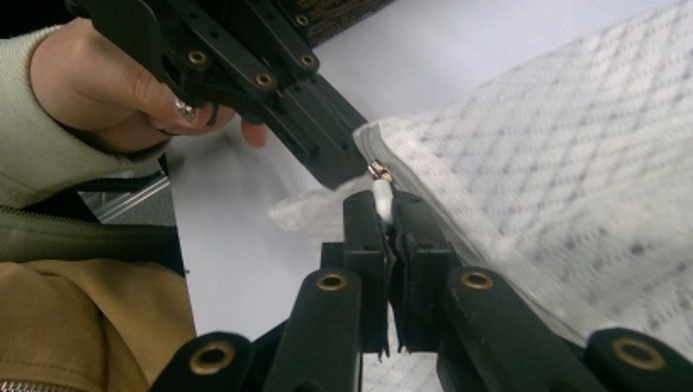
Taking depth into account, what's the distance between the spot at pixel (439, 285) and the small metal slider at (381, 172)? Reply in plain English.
As the crow flies, the spot at pixel (439, 285) to the small metal slider at (381, 172) is 0.051m.
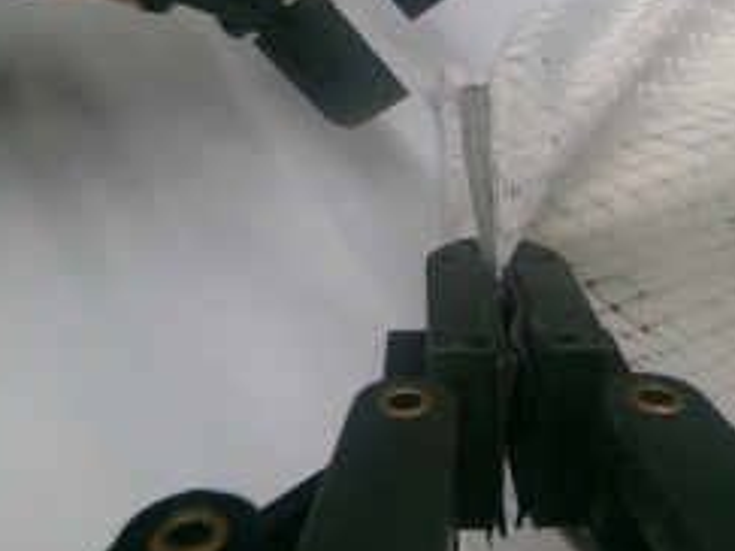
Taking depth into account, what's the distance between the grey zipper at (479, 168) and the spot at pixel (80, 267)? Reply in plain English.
As the crow flies, the grey zipper at (479, 168) to the spot at pixel (80, 267) is 0.174m.
